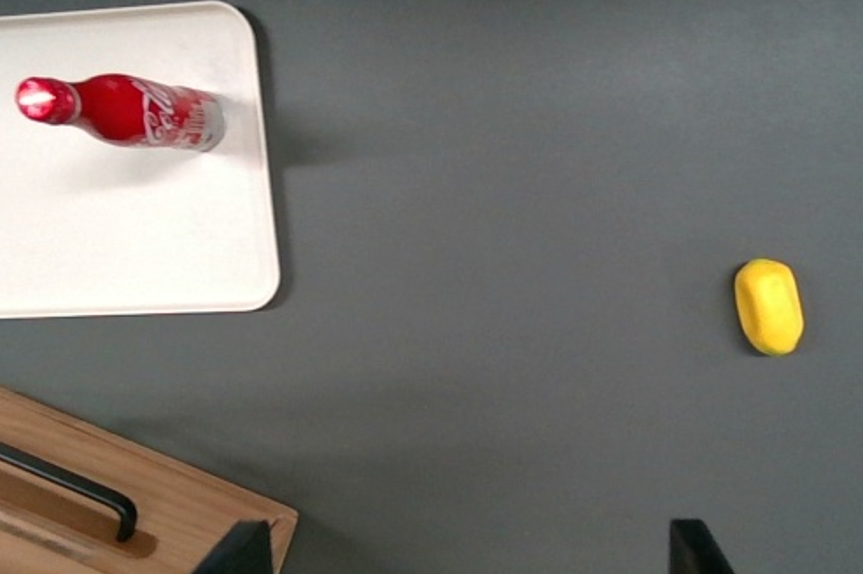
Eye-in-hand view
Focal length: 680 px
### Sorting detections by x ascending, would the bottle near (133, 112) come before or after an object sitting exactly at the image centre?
Before.

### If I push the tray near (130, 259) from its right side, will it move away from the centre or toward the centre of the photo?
Away from the centre.

